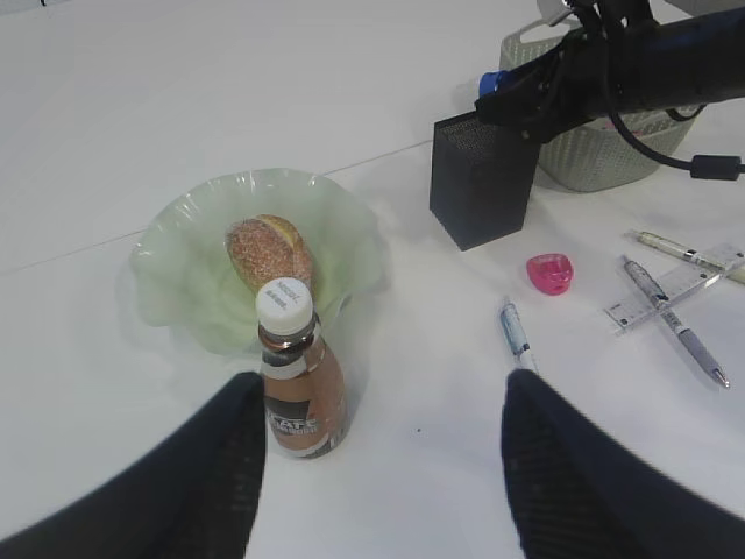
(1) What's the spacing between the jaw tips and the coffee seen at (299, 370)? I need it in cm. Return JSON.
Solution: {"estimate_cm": 24}
